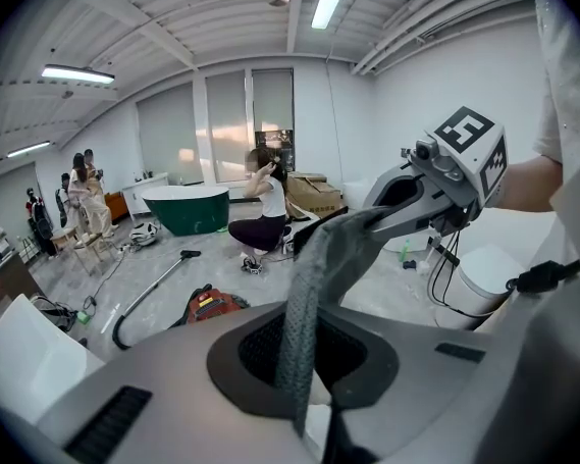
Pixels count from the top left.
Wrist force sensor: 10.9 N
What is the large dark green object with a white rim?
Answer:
Bathtub
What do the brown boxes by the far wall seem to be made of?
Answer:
Cardboard
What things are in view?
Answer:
There are a gripper holding grey cloth, a green bathtub, a red vacuum cleaner, cardboard boxes, stools, a golf bag and several people.
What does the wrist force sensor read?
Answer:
The wrist force sensor reads 10.9 N.
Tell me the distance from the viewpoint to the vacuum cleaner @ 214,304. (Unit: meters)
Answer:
0.55 m
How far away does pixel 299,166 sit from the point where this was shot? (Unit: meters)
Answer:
2.93 m
